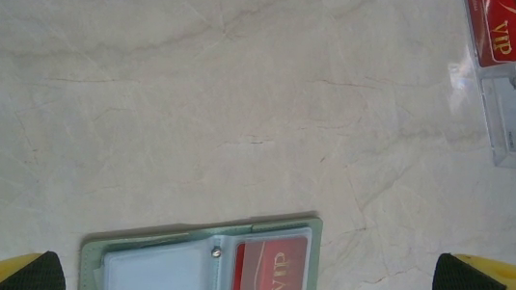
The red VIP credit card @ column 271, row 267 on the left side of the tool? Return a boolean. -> false
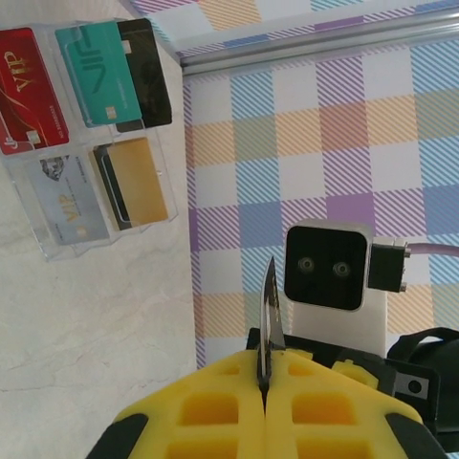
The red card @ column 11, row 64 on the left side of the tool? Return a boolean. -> true
